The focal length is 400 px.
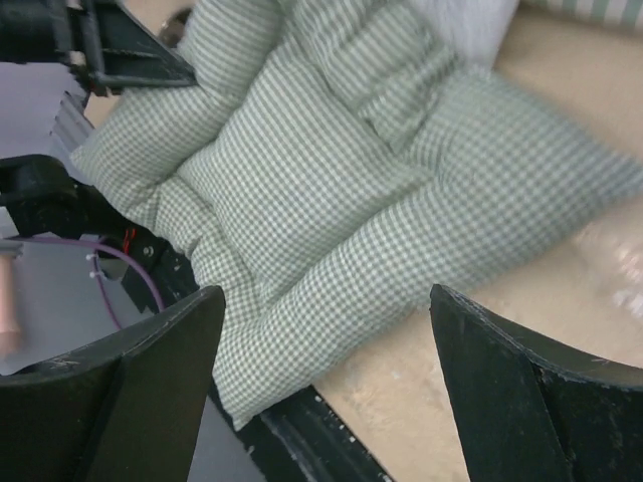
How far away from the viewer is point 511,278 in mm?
285

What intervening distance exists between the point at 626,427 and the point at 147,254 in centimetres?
53.9

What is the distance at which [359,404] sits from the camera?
1.149 feet

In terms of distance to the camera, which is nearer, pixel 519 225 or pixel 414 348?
pixel 519 225

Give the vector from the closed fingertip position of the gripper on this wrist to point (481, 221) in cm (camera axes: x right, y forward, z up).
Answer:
(9.6, 9.6, 3.4)

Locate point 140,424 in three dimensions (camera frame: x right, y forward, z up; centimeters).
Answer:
(-4.1, 8.5, -3.9)

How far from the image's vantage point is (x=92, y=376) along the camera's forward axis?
2.74 inches

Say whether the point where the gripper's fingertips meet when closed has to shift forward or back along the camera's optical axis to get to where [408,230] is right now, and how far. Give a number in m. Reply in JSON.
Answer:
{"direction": "forward", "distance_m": 0.125}

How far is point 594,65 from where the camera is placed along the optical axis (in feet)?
0.85

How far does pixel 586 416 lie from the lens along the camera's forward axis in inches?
2.31

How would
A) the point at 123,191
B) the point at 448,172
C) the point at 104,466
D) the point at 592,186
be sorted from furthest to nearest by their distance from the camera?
the point at 123,191
the point at 448,172
the point at 592,186
the point at 104,466

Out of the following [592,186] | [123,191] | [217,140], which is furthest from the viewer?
[123,191]

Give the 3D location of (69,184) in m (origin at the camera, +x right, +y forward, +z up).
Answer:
(-0.295, 0.445, 0.072)

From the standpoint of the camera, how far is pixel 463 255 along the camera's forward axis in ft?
0.84

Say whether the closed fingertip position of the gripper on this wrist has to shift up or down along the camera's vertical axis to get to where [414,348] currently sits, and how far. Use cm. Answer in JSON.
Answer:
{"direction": "down", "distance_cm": 6.6}

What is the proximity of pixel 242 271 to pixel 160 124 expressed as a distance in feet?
0.50

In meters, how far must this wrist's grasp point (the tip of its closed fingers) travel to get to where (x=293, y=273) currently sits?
0.20

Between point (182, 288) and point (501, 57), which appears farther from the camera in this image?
point (182, 288)

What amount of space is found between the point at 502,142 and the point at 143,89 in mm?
303

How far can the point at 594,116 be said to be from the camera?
0.26m

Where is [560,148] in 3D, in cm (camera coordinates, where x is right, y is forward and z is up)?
(13.3, 22.5, 5.7)

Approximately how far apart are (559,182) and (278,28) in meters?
0.24

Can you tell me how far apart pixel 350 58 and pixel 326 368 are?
24.3 cm

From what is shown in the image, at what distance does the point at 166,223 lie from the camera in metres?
0.40

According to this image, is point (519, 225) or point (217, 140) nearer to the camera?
point (519, 225)

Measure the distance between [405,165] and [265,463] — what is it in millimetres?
322

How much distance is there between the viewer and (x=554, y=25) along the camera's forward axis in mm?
274
